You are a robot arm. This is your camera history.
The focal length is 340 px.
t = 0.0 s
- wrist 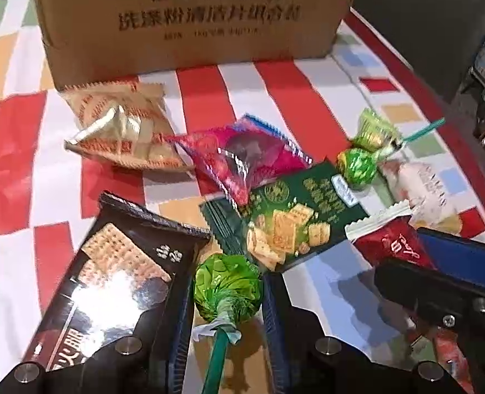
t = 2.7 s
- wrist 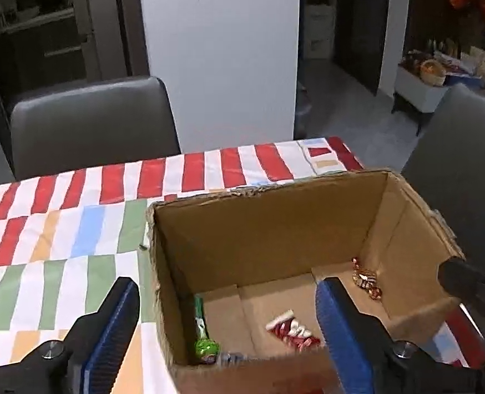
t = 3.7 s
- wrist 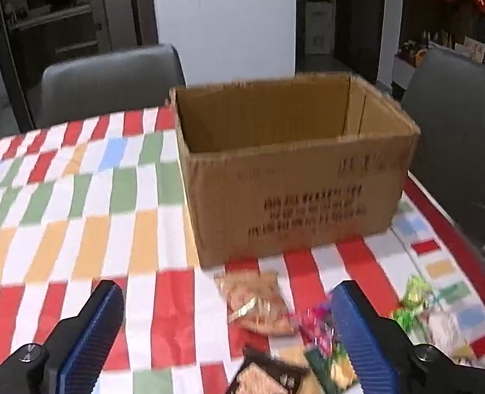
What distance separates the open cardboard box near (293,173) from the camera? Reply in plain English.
Somewhere near 11.7 inches.
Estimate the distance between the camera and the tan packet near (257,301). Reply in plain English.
Close to 11.2 inches.
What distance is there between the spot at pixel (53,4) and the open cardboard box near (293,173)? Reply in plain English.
Approximately 147.1 inches.
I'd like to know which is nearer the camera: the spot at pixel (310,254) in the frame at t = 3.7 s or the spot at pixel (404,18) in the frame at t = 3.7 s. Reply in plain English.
The spot at pixel (310,254) in the frame at t = 3.7 s sits closer.
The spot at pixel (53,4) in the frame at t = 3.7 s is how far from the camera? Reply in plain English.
Around 108.4 inches.
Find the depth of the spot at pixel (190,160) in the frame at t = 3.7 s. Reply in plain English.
Depth: 10.6 inches.
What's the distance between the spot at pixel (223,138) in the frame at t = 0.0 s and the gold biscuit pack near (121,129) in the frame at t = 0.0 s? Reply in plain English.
~2.1 inches
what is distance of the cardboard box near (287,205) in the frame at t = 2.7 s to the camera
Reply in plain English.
The cardboard box near (287,205) in the frame at t = 2.7 s sits about 12.1 inches away.
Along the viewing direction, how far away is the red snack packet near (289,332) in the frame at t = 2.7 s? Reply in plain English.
I'd say 13.0 inches.
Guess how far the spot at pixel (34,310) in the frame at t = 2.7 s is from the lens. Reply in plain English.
The spot at pixel (34,310) in the frame at t = 2.7 s sits about 13.9 inches away.
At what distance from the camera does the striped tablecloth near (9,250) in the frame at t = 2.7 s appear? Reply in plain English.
Roughly 16.8 inches.
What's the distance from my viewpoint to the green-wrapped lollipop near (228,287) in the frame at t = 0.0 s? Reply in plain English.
About 4.4 inches from the camera.
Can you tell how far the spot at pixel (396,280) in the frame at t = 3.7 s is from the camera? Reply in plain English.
13.5 inches.
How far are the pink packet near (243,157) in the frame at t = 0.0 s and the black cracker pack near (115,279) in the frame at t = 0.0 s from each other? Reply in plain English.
Around 3.6 inches.
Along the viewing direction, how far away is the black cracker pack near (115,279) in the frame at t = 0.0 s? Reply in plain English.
I'd estimate 5.6 inches.
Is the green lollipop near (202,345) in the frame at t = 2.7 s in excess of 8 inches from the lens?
Yes
